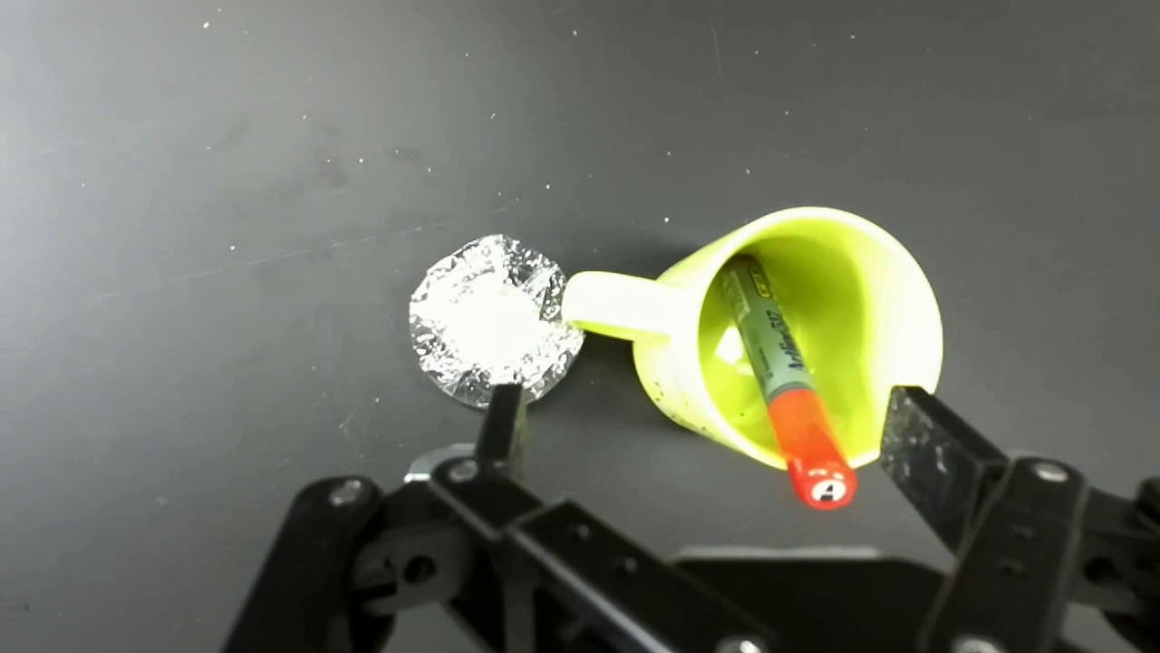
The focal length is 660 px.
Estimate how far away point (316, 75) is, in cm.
28.9
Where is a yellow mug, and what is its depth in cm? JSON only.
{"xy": [843, 309], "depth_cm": 25.3}
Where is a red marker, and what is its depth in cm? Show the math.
Pixel: (780, 373)
Endpoints: (764, 394), (810, 374)
Apparent span = √((810 - 764)² + (394 - 374)²) = 50 px
Actual span ≈ 1.6 cm
Depth = focal length × actual span / apparent span = 660 × 1.6 / 50 = 21.1 cm
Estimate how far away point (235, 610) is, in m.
0.280
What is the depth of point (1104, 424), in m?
0.334
